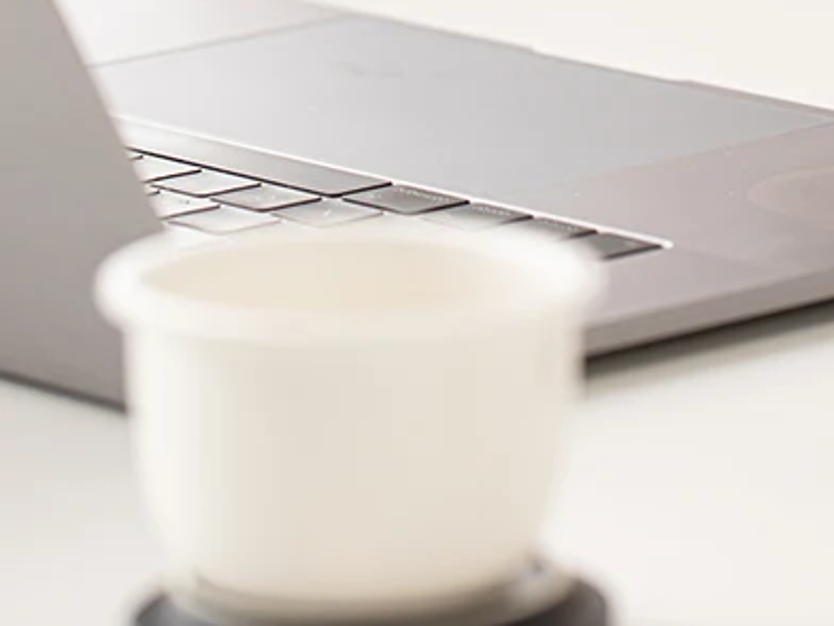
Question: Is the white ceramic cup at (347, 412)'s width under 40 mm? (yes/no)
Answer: no

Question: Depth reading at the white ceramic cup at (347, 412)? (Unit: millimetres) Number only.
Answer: 850

